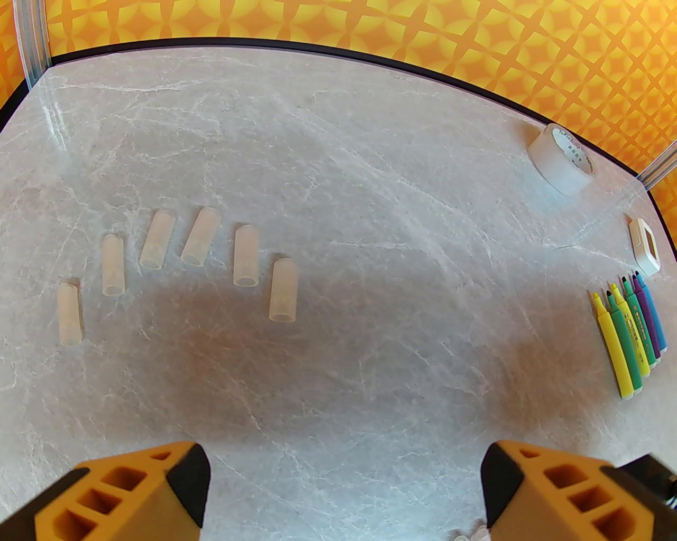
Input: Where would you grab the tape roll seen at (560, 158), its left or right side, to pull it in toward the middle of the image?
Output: Left.
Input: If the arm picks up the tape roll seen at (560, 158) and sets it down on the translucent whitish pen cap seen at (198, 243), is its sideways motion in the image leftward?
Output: Yes.
